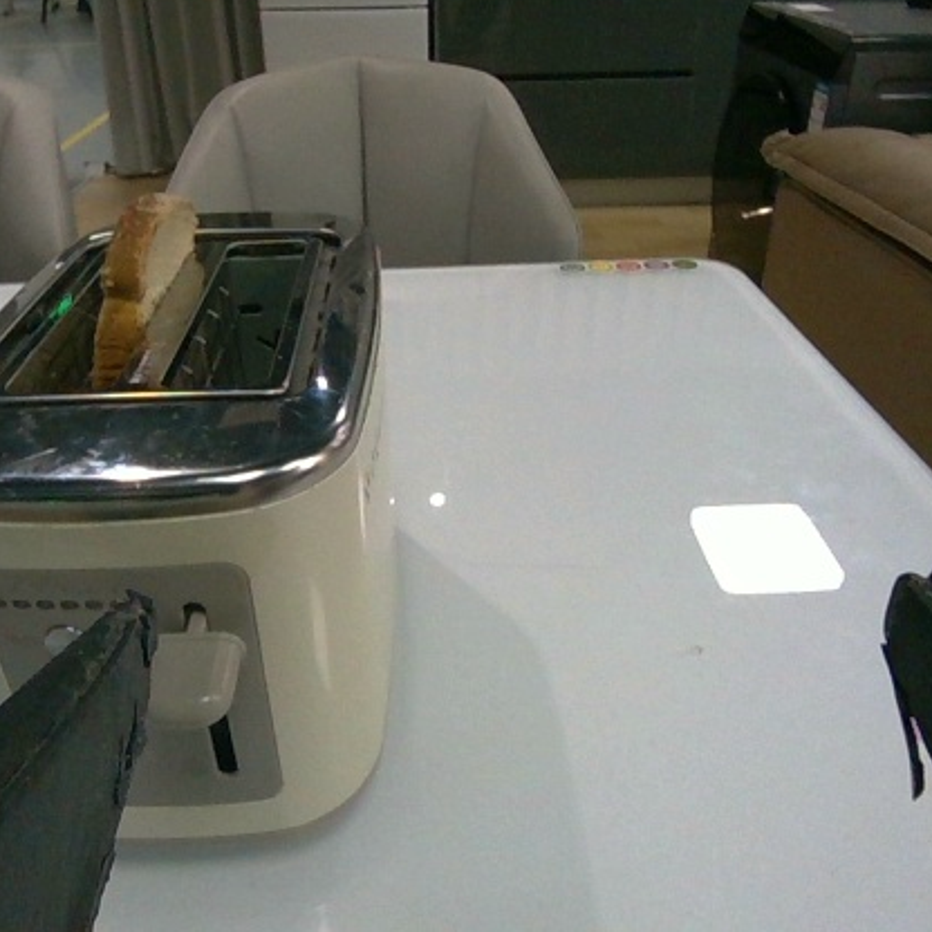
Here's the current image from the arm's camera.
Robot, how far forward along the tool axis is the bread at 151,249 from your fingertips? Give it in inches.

9.7 inches along the approach axis.

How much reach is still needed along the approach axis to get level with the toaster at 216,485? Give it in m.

Approximately 0.132 metres.

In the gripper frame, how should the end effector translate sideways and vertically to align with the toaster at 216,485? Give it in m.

Go 0.064 metres to the left and 0.077 metres down.

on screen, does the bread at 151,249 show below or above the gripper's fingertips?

The bread at 151,249 appears above the gripper's fingertips in the image.

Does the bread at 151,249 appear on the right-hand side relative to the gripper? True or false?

False

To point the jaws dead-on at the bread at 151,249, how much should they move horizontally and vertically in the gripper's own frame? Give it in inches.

The sideways and vertical offset from the gripper's axis to the bread at 151,249 is 4.2 inches to the left and 1.9 inches down.

